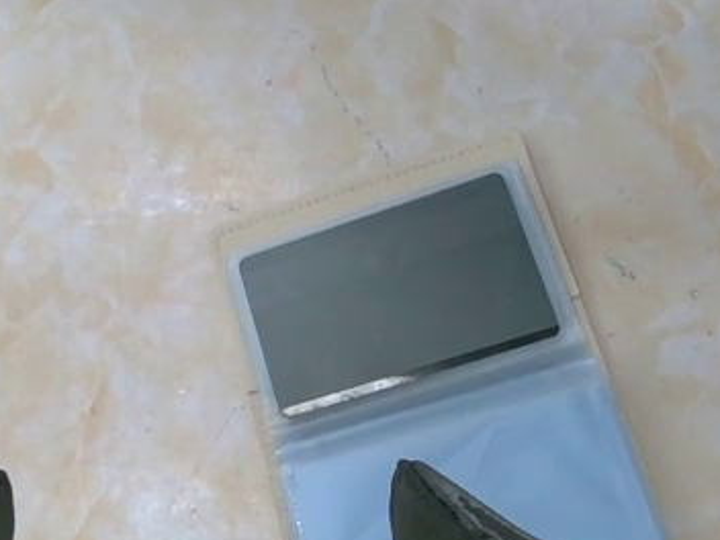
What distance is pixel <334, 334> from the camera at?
Around 27.2 centimetres.

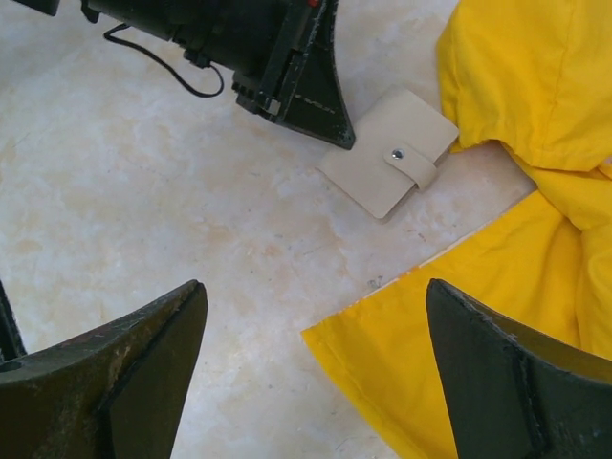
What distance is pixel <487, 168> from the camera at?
Around 34.8 centimetres.

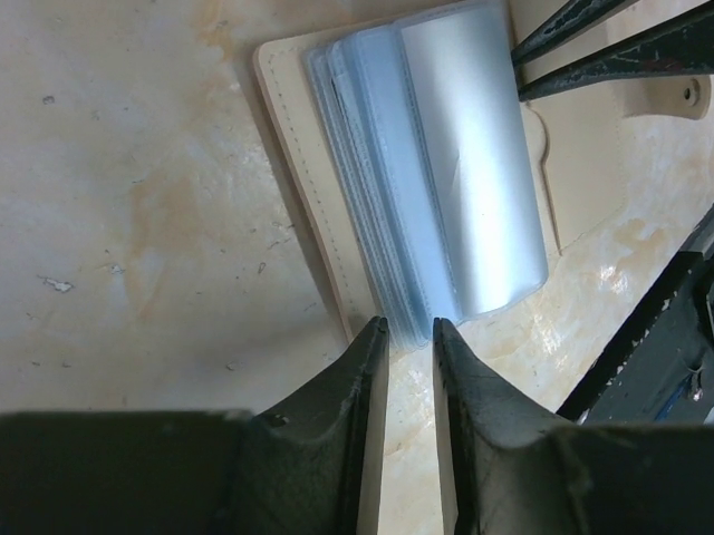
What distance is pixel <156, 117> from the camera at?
Around 12.0 centimetres.

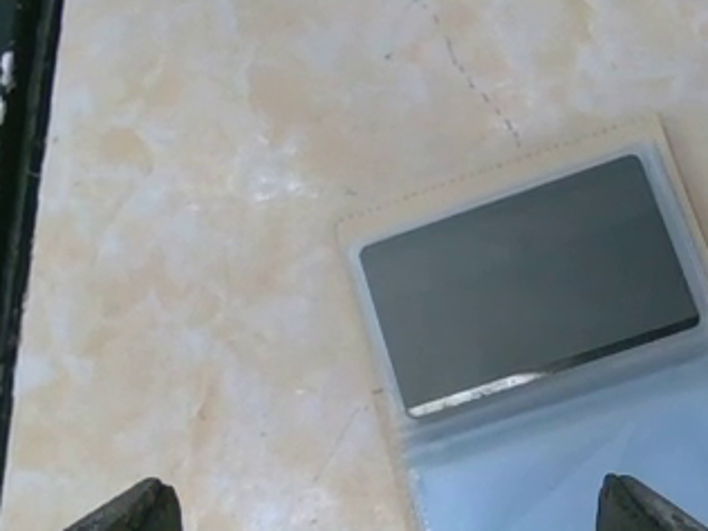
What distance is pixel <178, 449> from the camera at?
Around 29.1 centimetres.

